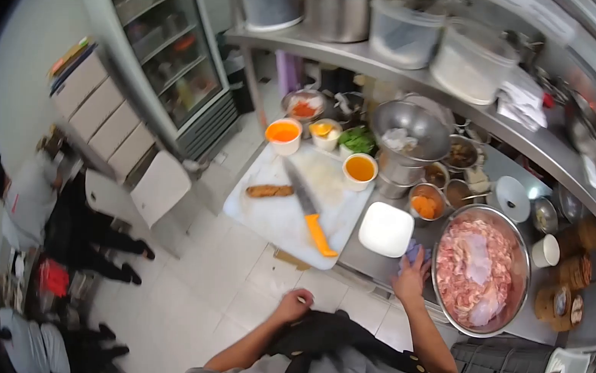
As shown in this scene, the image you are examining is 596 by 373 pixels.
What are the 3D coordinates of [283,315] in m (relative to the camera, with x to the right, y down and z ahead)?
(-0.040, 0.292, 0.480)

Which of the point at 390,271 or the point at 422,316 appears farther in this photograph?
the point at 390,271

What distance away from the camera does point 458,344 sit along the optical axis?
1043mm

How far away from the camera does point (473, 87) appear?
10.66 inches

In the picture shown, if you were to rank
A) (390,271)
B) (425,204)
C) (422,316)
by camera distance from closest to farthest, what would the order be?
1. (422,316)
2. (390,271)
3. (425,204)

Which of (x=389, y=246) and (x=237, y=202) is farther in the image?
(x=237, y=202)

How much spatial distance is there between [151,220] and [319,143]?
1120 millimetres

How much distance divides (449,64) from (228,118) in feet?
5.40

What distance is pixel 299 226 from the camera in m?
0.66

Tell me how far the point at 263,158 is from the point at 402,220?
1.572 ft

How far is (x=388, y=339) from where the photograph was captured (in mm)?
1147

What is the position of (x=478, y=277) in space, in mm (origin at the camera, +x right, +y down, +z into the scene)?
(513, 263, 494)

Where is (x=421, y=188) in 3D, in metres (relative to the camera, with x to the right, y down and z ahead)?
(0.382, 0.005, 0.660)

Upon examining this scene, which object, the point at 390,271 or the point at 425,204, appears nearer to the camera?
the point at 390,271

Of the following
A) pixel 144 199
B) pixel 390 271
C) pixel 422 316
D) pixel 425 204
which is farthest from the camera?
pixel 144 199

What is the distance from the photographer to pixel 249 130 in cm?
202.1

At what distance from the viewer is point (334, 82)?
0.83 meters

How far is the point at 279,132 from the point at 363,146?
10.90 inches

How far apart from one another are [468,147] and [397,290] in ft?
1.78

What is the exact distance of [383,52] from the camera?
0.33 meters

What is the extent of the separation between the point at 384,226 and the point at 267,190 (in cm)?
35.6

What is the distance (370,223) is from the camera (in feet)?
2.10

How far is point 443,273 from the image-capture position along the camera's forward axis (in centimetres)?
51.2
